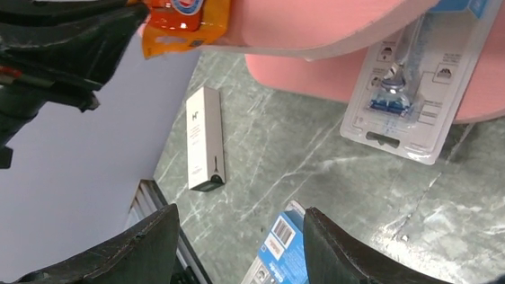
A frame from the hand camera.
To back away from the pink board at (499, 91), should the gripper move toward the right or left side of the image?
Left.
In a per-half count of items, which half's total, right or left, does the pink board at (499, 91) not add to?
Left.
